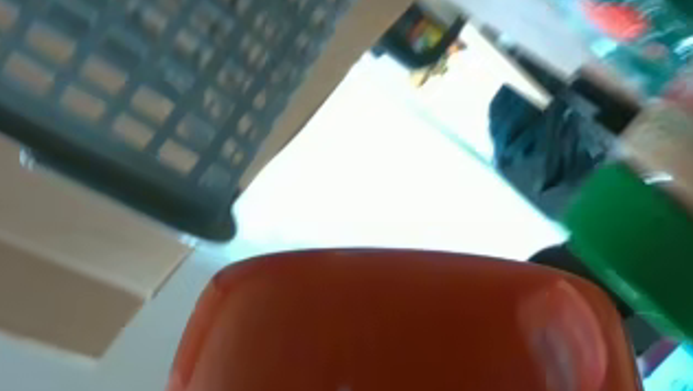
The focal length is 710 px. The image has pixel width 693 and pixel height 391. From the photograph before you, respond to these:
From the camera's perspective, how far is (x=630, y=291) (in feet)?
0.518

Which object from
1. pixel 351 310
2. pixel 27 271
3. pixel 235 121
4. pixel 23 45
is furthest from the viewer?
pixel 27 271

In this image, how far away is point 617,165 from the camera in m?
0.168

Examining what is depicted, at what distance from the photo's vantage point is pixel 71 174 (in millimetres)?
479

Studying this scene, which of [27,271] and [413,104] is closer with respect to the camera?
[27,271]

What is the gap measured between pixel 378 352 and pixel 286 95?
46.5cm

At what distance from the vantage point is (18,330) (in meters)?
1.000

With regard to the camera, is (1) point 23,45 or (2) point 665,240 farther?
(1) point 23,45

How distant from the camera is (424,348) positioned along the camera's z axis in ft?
0.234

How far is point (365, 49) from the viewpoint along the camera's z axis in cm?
90.7

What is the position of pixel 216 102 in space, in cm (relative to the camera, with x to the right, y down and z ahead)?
(-8.9, -6.5, 50.2)

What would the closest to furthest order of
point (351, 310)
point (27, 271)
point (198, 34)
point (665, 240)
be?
1. point (351, 310)
2. point (665, 240)
3. point (198, 34)
4. point (27, 271)

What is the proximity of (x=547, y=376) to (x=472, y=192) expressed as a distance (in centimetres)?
315.4

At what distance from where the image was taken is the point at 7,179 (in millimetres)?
918

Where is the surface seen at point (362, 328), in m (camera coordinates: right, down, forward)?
(0.002, 0.013, 0.073)

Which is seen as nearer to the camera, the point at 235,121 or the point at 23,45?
the point at 23,45

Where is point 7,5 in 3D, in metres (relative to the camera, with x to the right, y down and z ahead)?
(-0.196, -0.110, 0.427)

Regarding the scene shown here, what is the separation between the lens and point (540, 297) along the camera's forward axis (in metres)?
0.075

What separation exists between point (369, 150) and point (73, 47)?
250.0cm

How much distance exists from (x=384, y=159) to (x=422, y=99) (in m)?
0.304

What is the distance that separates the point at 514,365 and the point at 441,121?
2862mm

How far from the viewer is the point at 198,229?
537 millimetres
